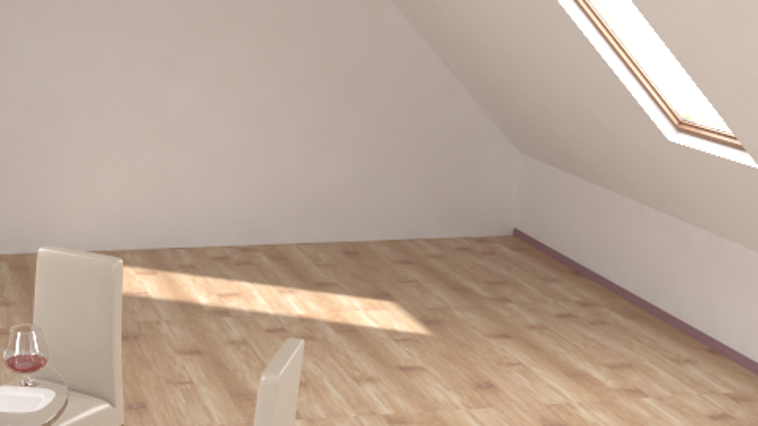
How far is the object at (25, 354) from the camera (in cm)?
432.7
